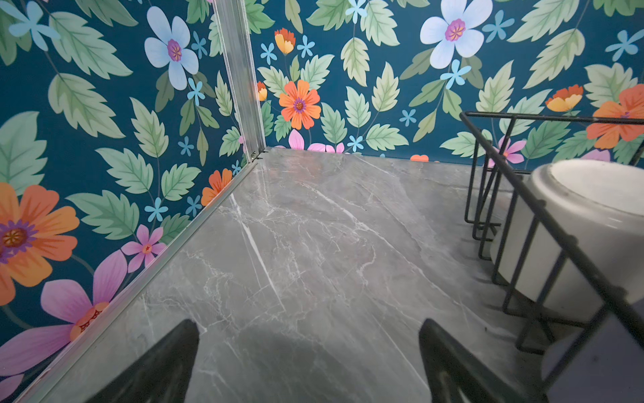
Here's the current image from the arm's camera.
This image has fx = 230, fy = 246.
Question: From where this photo was taken, how far away is the spot at pixel (x=520, y=62)? Answer in a sentence.
Answer: Its depth is about 0.324 meters.

Question: At what distance from the camera does the spot at pixel (x=396, y=363) appear? Tell me briefly.
Answer: 0.168 meters from the camera.

Question: How far is the spot at pixel (x=520, y=62) away from the spot at pixel (x=266, y=216)? Tell me briefly.
Answer: Roughly 0.419 meters in a straight line.

Question: Okay, how far behind the spot at pixel (x=127, y=377) does the spot at pixel (x=266, y=216) sit? Tell me briefly.
Answer: 0.242 meters behind.

Question: How far is the spot at pixel (x=139, y=106) from where the picture was taken? Tell me briefly.
Answer: About 0.268 meters from the camera.

Question: Estimate the distance that separates the spot at pixel (x=46, y=94) and the spot at pixel (x=139, y=106). Tell me briefly.
Answer: 0.081 meters or so.

Question: camera to the spot at pixel (x=280, y=361) distance pls
Tell me briefly.
Answer: Looks like 0.172 meters.

